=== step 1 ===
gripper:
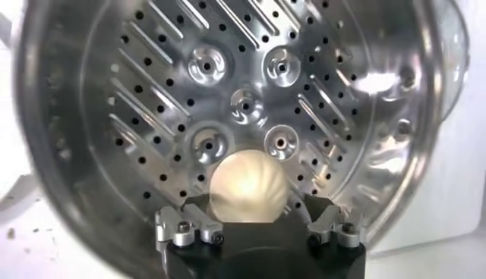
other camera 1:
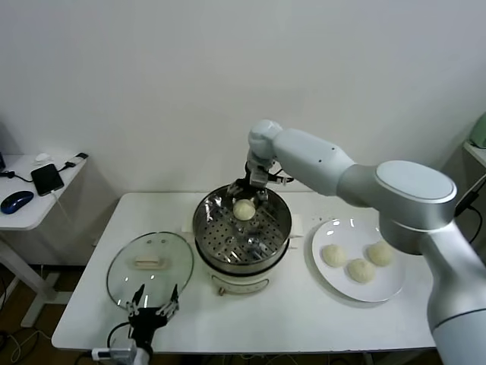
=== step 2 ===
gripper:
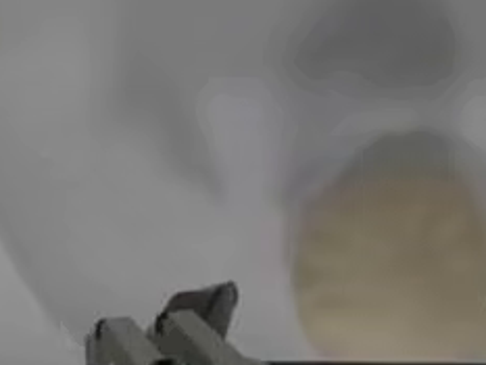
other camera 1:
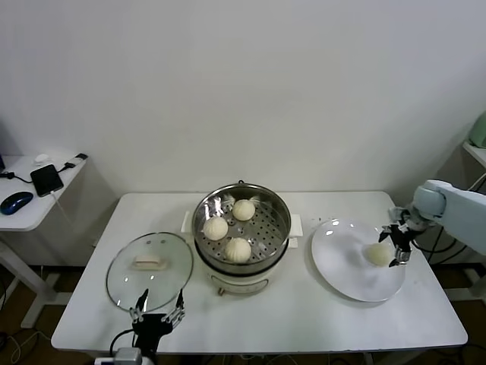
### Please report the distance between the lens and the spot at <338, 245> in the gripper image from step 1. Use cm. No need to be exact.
15cm

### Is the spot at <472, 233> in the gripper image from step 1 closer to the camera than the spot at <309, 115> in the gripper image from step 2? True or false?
false

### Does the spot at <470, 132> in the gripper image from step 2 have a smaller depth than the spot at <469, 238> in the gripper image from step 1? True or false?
true

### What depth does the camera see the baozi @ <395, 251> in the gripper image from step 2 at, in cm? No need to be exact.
27cm

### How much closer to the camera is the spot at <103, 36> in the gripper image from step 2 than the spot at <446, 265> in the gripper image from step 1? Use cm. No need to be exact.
18cm

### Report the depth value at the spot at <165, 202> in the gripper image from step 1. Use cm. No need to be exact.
26cm

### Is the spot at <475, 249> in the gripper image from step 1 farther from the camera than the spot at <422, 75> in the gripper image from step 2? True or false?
true

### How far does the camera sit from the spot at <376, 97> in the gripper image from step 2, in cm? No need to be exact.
26cm

